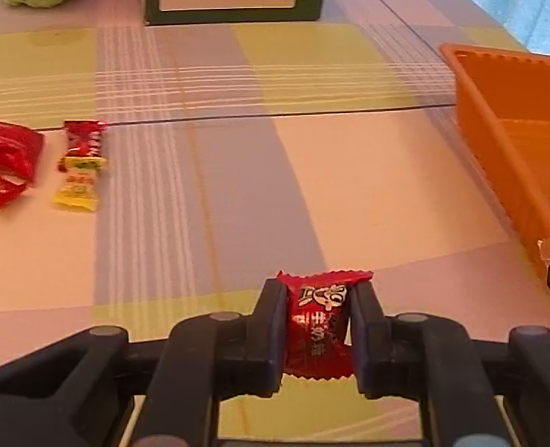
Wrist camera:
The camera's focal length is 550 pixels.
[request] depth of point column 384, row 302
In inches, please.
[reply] 13.4 inches
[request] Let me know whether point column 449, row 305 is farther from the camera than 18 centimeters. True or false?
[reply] true
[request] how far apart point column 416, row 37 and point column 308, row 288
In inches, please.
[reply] 21.8 inches
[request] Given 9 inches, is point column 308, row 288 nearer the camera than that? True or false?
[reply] true
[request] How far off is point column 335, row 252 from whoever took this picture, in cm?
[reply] 36.5 centimeters
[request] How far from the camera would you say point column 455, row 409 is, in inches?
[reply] 2.8 inches
